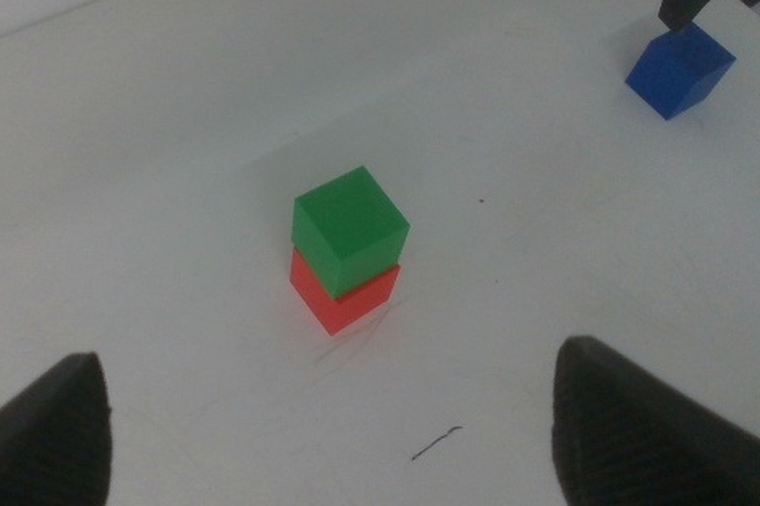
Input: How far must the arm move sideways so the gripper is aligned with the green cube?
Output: 0.7 inches right.
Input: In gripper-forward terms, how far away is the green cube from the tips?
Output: 11.2 inches.
